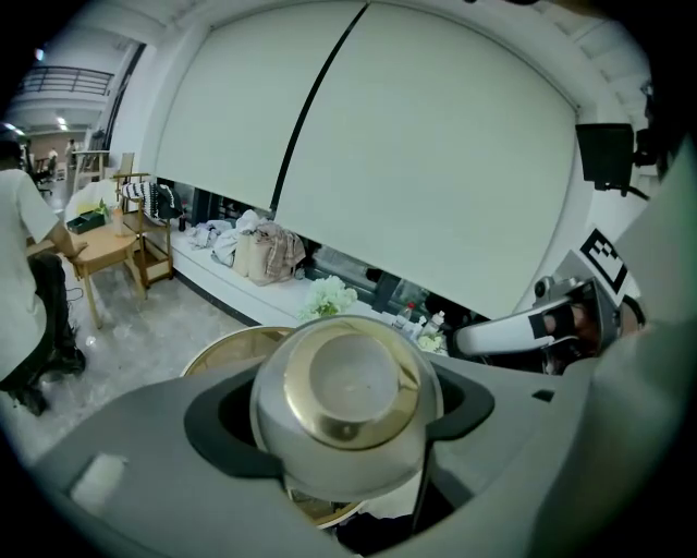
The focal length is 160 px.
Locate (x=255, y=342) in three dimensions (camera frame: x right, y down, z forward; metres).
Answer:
(-0.355, 0.251, 0.558)

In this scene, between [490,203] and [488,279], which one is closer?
[490,203]

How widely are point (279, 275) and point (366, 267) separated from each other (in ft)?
2.08

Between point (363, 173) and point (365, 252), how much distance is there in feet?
1.41

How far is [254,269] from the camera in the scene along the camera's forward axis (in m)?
0.82

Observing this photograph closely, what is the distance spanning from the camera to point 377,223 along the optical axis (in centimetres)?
86.5

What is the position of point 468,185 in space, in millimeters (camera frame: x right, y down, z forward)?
(648, -493, 703)

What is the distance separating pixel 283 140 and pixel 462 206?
1.08 meters

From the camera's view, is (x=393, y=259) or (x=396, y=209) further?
(x=393, y=259)

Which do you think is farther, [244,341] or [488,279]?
[488,279]

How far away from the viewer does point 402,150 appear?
70.9 centimetres

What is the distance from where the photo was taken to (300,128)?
0.74 meters

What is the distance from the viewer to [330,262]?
129.0 cm

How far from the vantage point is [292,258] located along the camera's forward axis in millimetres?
923

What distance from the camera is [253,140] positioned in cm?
78.2

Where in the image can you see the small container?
(350, 403)

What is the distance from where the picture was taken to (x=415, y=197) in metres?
0.78

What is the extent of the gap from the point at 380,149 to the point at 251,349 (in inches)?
43.34
